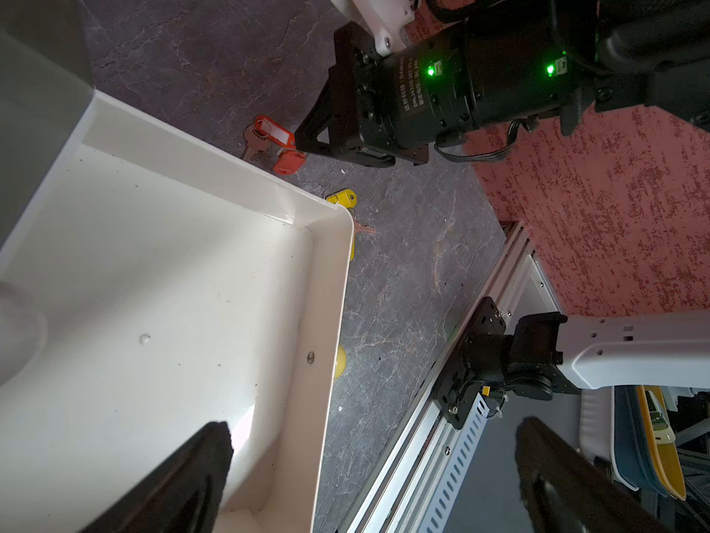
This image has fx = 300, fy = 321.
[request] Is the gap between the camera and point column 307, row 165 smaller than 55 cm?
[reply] Yes
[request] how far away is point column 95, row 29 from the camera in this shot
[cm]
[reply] 25.7
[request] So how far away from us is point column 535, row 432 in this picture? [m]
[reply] 0.084
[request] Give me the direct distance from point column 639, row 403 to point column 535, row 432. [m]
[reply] 0.725
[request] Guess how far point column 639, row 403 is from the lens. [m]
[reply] 0.557
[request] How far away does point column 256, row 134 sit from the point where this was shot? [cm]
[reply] 31.9
